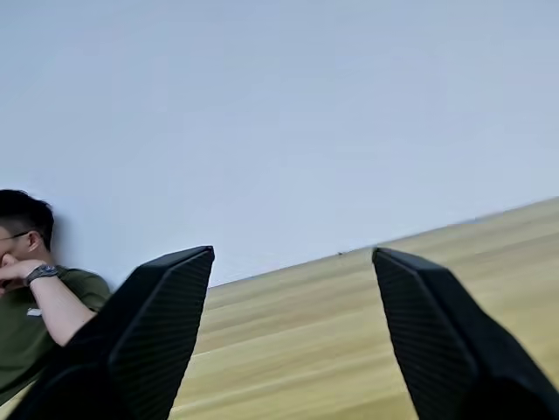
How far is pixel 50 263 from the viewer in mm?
722

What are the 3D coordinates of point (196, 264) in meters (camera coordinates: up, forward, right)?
(-0.012, 0.084, -0.028)

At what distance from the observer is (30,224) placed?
694 millimetres

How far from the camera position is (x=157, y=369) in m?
0.062

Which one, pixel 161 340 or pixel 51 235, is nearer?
pixel 161 340

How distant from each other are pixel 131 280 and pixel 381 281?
3.09 inches

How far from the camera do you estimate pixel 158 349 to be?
63 millimetres

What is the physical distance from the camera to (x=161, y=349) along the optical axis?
0.209 feet

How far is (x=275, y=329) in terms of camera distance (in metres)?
0.492

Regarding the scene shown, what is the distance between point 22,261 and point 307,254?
2.408ft

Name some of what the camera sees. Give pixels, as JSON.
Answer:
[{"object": "pale wall", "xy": [280, 115]}]

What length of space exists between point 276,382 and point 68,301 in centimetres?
56.0

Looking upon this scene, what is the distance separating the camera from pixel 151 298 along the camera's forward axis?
6.1cm

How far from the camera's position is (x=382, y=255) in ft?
0.300

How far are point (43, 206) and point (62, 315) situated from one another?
0.325 metres

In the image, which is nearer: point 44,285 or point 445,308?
point 445,308

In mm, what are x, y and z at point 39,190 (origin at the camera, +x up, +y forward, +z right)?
(97, 697, -647)

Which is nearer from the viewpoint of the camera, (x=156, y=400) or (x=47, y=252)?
(x=156, y=400)
